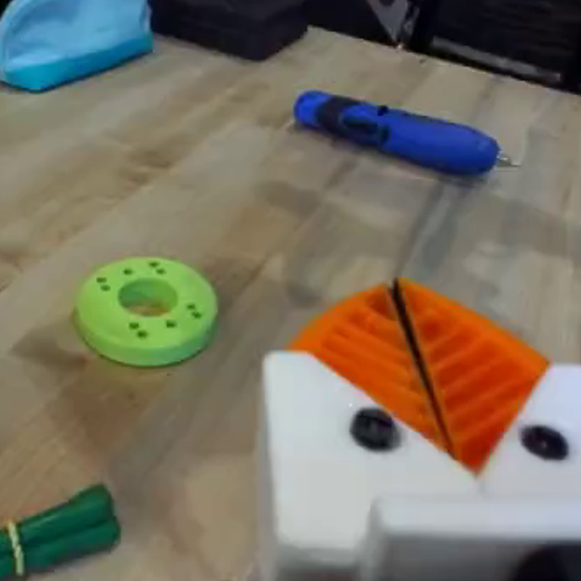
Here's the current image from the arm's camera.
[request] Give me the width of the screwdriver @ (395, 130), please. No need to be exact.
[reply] 47 mm, roughly.
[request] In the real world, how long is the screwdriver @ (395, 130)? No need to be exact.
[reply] My estimate is 203 mm.
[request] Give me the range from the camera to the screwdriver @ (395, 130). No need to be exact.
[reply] 616 mm.
